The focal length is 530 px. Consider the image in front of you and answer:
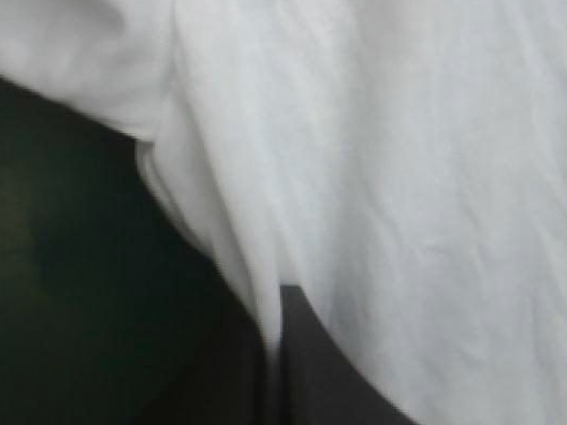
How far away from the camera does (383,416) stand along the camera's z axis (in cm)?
7.1

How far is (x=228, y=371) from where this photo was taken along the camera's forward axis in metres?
0.083

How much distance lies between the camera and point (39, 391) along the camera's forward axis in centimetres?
11.4

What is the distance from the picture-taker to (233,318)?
3.92 inches

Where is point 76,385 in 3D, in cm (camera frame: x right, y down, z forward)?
(-4.4, 3.7, 11.5)

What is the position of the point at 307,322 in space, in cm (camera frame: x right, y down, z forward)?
(0.4, 2.0, 9.8)

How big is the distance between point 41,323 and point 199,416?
5.6 centimetres

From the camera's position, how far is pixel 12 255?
107mm

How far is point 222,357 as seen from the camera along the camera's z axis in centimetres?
8.6

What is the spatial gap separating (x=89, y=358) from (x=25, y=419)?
0.019 metres

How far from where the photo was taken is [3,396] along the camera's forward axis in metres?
0.114

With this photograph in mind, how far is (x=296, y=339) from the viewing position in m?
0.092

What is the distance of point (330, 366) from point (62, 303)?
0.059m

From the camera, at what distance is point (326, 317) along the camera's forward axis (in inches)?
5.22

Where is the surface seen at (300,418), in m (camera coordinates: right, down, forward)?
(0.002, 0.027, 0.071)
